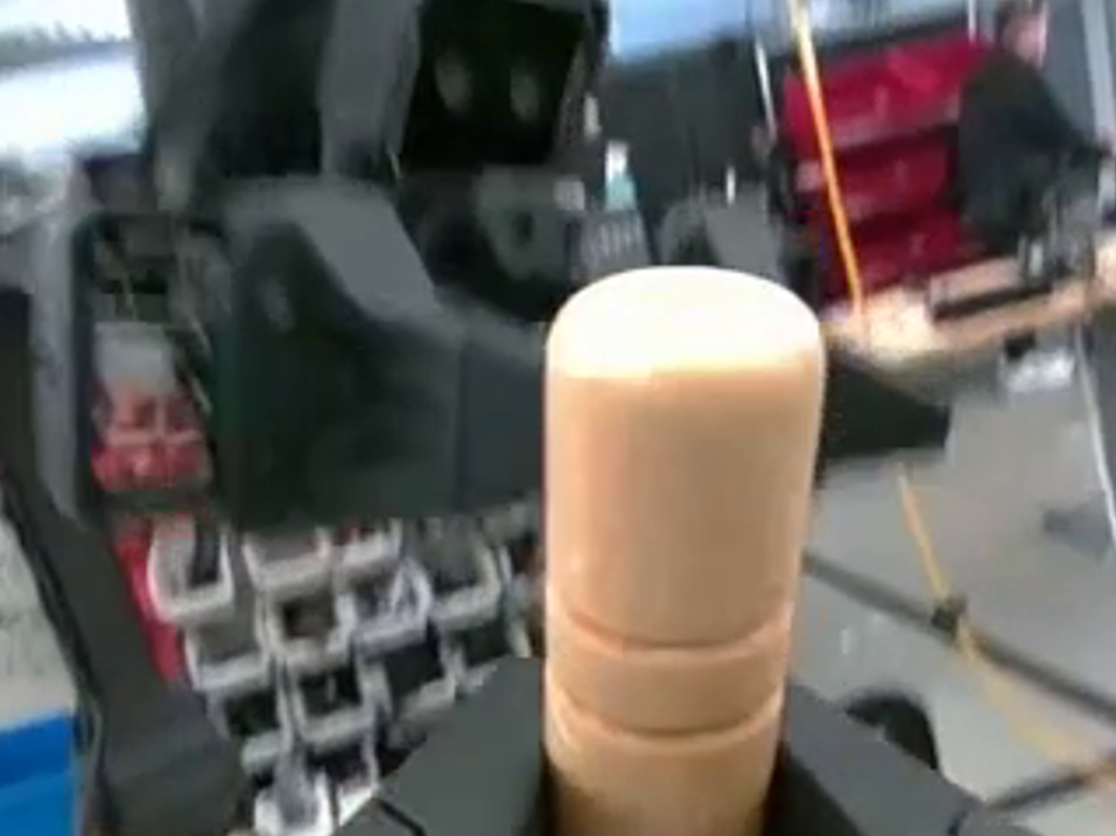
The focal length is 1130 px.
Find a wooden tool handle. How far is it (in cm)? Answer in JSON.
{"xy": [687, 344], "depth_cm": 6.9}
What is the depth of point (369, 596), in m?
2.294
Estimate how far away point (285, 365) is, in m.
0.189
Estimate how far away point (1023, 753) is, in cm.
223.4
